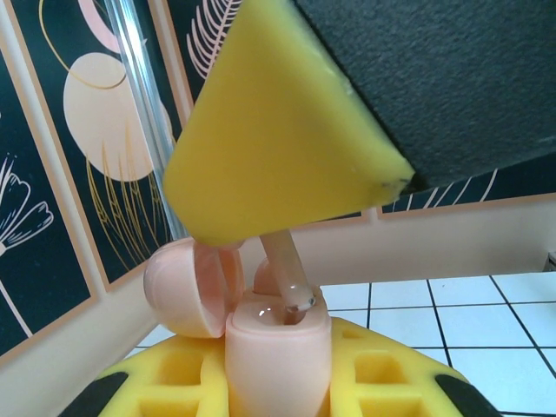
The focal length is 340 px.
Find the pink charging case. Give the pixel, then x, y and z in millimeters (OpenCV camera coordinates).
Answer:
(278, 356), at (0, 25, 58)

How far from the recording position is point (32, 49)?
0.530 meters

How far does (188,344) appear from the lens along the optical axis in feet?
0.238

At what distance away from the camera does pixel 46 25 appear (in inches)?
21.98

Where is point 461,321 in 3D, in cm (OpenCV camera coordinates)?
(26.4, 15.7, 48.5)

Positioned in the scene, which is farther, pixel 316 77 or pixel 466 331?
pixel 466 331

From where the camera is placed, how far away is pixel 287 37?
4.2cm

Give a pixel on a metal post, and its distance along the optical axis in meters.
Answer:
[143,104], 0.738 meters

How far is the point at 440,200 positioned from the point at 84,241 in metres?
0.640

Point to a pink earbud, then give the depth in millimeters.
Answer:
(288,277), 69 millimeters

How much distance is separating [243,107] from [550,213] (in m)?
0.737

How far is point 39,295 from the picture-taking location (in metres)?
0.491

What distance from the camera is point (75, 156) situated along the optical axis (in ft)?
1.895

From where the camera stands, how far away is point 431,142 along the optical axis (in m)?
0.044

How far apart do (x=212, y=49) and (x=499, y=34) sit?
2.400ft

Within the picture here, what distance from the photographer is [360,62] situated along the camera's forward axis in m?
0.042

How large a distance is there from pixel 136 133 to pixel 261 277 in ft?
2.404

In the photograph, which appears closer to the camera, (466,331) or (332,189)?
(332,189)

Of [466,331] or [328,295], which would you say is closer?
[466,331]

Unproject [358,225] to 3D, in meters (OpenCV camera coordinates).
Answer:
(0.168, 0.031, 0.702)
